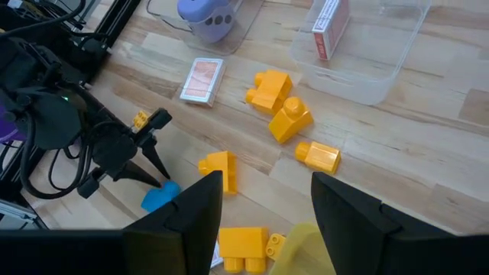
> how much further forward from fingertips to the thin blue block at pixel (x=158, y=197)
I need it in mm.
252
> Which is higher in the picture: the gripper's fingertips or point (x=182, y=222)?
The gripper's fingertips.
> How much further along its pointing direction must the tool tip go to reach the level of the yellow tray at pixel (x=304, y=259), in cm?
15.5
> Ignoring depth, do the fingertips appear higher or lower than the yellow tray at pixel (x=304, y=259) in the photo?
Higher.
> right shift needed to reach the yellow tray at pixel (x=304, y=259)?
Yes.
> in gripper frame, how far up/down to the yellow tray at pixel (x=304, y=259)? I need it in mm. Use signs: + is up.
-209
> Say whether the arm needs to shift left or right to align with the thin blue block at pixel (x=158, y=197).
left
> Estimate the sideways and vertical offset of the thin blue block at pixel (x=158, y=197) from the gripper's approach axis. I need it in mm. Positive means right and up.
[-153, -179]
